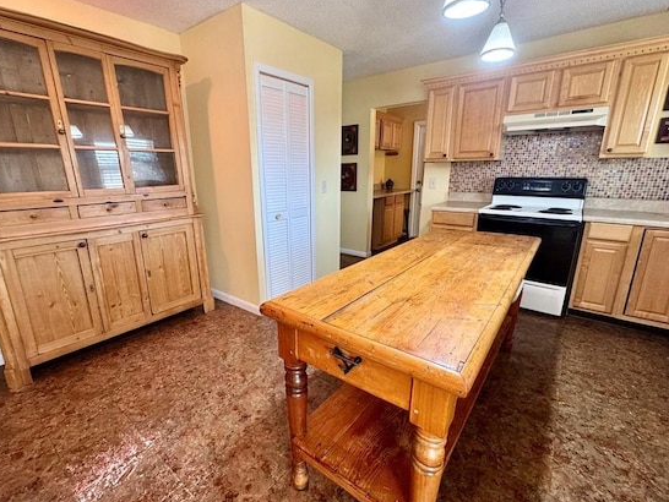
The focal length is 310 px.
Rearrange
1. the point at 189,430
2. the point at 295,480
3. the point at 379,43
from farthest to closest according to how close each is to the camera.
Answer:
the point at 379,43 → the point at 189,430 → the point at 295,480

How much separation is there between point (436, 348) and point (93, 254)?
229 cm

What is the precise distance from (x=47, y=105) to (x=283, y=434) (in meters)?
2.50

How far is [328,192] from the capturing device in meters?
3.45

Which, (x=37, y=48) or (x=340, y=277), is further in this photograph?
(x=37, y=48)

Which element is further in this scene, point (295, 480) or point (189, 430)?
point (189, 430)

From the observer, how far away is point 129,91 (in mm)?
2309

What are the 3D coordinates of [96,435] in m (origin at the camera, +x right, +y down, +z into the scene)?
(-1.23, 0.95, 1.52)

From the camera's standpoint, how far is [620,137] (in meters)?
2.73

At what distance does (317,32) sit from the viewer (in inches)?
110

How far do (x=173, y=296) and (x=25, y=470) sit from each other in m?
1.38

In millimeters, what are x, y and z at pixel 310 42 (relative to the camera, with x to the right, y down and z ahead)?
(-236, -1955, 2888)

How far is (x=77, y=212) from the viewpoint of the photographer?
1976 millimetres

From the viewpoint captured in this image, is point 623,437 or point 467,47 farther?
point 467,47

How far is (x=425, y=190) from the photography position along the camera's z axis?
396 centimetres

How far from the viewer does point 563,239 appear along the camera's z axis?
107 inches

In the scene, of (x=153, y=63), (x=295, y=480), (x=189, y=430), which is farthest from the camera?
(x=153, y=63)

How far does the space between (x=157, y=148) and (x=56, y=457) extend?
82.6 inches

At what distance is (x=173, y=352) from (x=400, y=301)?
1931 mm

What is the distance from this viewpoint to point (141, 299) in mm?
2339

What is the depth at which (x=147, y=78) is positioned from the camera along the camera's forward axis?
237cm

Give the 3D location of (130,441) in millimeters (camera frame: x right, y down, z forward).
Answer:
(-1033, 960, 1497)

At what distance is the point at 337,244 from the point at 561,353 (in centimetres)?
227
